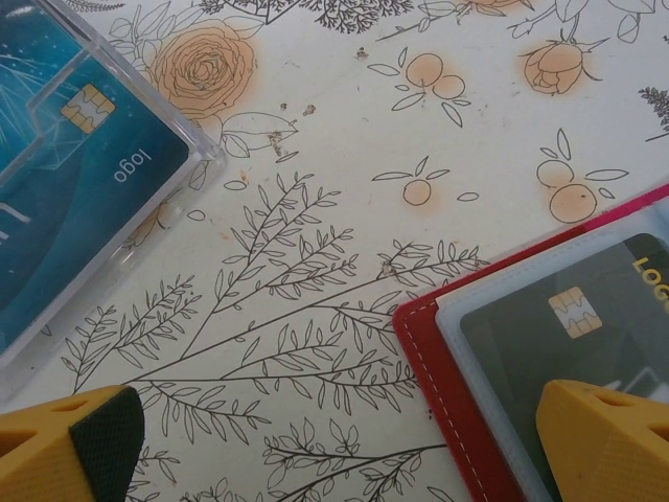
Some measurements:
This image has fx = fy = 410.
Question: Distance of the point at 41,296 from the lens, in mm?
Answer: Around 121 mm.

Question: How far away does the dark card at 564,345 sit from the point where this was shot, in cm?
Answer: About 9.9 cm from the camera.

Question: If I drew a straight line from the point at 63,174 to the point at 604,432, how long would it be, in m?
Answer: roughly 0.139 m

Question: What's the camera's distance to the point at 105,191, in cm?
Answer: Looks like 11.9 cm.

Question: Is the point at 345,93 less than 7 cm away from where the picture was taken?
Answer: no

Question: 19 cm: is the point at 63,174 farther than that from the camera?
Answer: no

